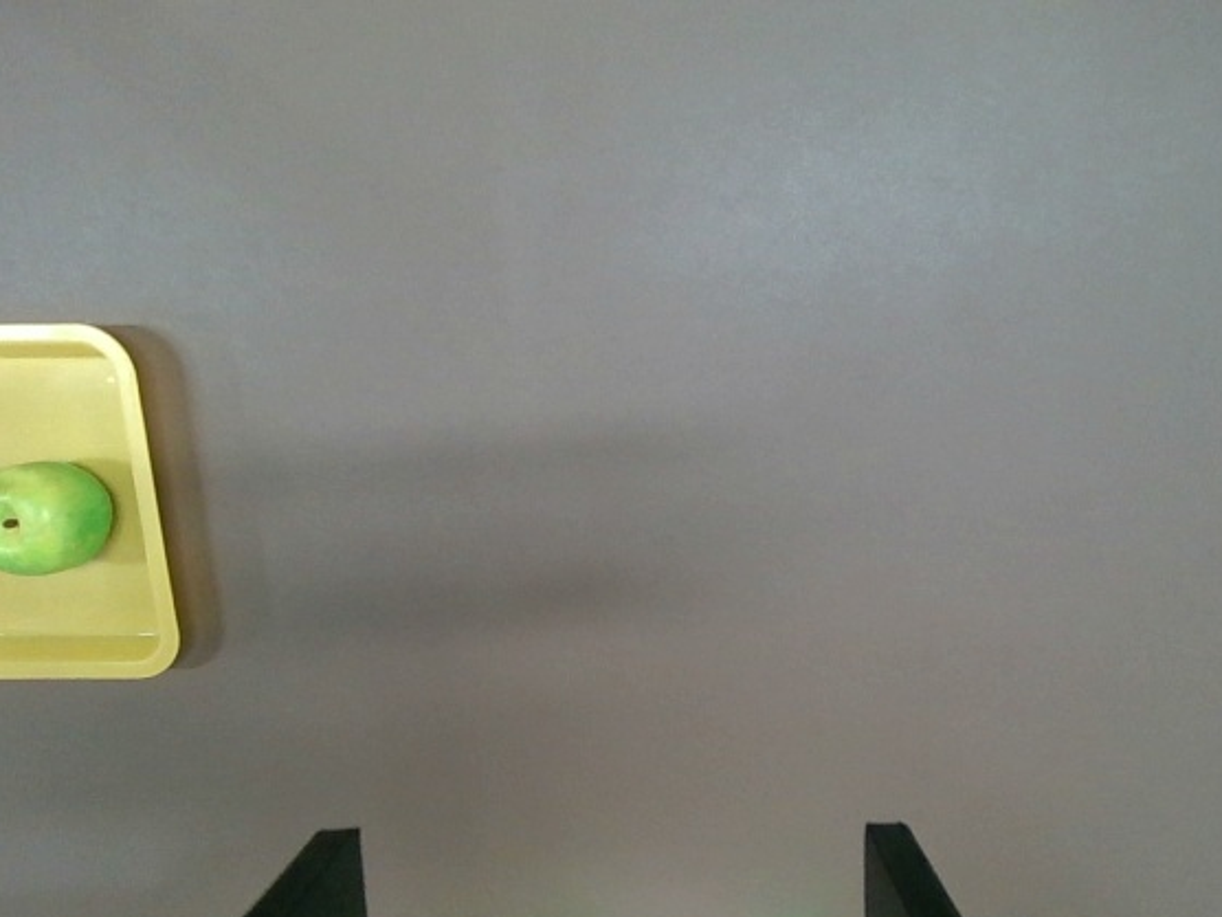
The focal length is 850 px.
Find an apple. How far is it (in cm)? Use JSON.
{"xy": [40, 515], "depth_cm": 57.3}
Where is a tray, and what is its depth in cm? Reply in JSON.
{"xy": [73, 643], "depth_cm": 65.9}
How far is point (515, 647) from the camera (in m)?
0.661
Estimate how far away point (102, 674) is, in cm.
64.4
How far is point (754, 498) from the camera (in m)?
0.625
